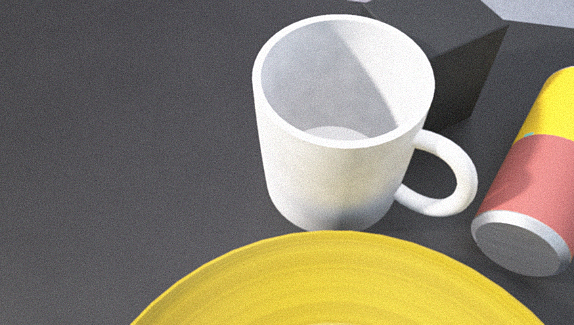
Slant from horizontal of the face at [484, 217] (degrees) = 72
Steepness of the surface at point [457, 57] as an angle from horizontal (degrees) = 90
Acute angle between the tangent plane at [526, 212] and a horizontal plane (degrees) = 13
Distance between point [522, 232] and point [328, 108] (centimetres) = 14.2
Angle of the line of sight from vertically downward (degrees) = 35
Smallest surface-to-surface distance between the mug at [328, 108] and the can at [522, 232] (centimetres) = 1.0
